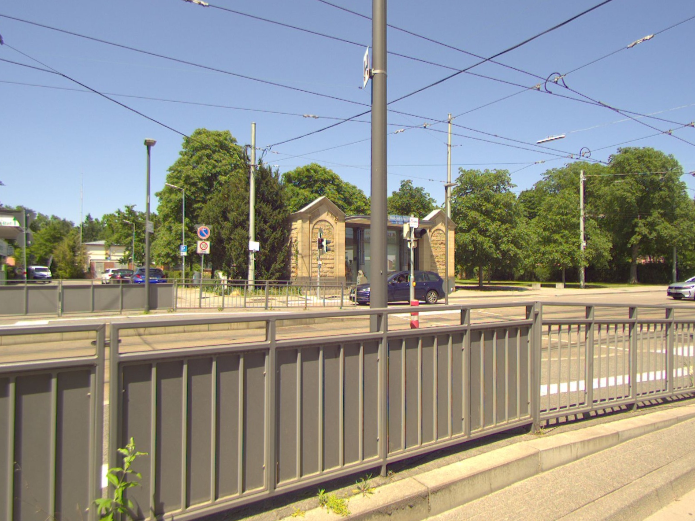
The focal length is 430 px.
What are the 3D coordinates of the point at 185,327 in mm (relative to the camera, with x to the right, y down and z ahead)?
(-3812, 1514, 10048)

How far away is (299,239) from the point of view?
23779 mm

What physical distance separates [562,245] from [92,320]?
3882cm

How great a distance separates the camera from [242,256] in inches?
917

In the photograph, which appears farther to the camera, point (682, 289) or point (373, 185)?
point (682, 289)

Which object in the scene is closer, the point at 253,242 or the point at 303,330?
the point at 303,330

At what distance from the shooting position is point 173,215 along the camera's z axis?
122ft

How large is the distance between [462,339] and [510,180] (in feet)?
94.7

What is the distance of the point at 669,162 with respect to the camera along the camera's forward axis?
47.0m

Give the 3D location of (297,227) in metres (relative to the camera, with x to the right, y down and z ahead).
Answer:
(-2.79, -1.78, 23.94)

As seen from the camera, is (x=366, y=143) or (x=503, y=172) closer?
(x=366, y=143)

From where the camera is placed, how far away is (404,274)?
20333mm

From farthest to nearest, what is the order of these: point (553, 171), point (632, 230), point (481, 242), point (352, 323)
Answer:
point (553, 171) → point (632, 230) → point (481, 242) → point (352, 323)

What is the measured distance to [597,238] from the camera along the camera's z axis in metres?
40.6

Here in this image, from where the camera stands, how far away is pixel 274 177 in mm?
24484

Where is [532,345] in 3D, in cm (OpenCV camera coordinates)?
(360, 159, 863)

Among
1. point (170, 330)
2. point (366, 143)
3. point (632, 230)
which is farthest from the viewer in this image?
point (632, 230)

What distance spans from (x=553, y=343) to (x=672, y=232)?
4464cm

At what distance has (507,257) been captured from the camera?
33469 mm

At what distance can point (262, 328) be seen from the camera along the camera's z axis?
34.6ft

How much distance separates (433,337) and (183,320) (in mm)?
5732

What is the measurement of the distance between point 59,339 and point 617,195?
4996cm

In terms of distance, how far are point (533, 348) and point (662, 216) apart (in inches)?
2112
